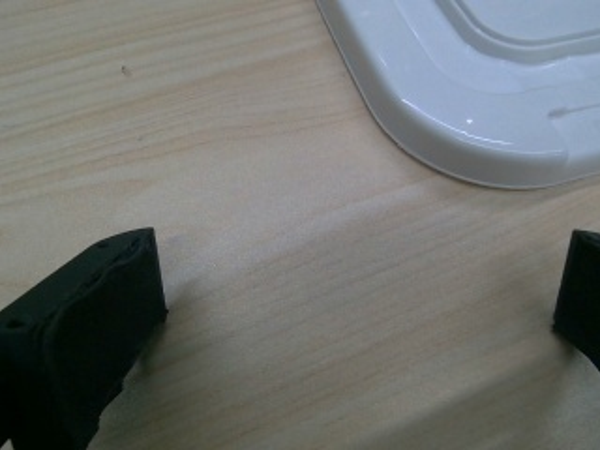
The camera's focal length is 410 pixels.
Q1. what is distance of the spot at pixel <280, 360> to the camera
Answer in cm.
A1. About 9.3 cm.

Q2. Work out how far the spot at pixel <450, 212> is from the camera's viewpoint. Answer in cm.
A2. Its depth is about 10.7 cm.

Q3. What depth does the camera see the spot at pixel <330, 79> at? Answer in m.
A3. It's roughly 0.130 m from the lens.

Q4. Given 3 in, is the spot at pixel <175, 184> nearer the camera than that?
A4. no

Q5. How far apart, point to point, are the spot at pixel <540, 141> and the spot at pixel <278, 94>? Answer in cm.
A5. Around 7.6 cm, point to point.

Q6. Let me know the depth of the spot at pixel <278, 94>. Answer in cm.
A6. Close to 12.8 cm.

